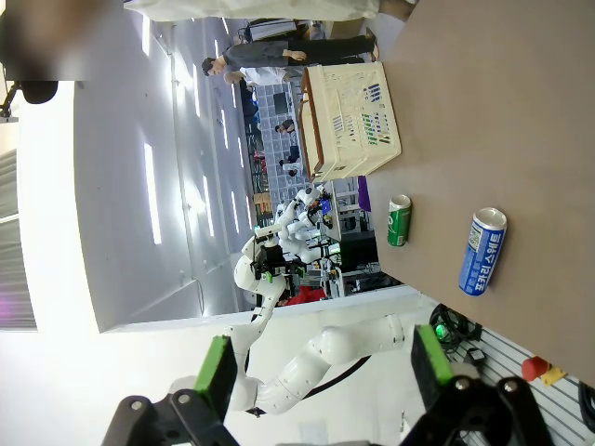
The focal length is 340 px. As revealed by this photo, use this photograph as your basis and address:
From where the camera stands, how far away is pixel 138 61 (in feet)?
9.268

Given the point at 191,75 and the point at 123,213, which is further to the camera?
the point at 191,75

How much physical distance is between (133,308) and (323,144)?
7.250 feet

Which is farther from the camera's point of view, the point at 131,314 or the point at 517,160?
the point at 131,314

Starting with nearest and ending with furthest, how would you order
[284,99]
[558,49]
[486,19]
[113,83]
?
[558,49]
[486,19]
[113,83]
[284,99]

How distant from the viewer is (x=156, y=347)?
70.77 inches

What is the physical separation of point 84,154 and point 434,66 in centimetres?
227.7

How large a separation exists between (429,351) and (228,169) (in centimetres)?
532.8

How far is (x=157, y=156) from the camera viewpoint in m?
3.161

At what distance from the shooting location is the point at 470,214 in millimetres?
511

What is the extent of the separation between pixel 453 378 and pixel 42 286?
2.507 m

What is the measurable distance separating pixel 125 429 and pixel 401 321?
988 mm

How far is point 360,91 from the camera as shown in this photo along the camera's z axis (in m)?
0.771

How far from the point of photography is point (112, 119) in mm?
2354

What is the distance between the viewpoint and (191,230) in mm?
3714

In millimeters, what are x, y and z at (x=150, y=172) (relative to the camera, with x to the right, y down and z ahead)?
(-1419, -567, 2959)

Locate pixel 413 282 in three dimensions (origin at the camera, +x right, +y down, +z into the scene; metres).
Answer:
(0.301, 0.135, 0.838)

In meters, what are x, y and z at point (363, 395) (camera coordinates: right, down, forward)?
(0.392, 0.996, 1.848)

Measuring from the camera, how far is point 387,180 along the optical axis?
93.3cm

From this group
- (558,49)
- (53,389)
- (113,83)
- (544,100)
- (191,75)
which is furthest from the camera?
(191,75)

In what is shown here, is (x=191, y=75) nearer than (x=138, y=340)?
No

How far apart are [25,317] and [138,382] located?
1.128m

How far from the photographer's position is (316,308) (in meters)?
1.852
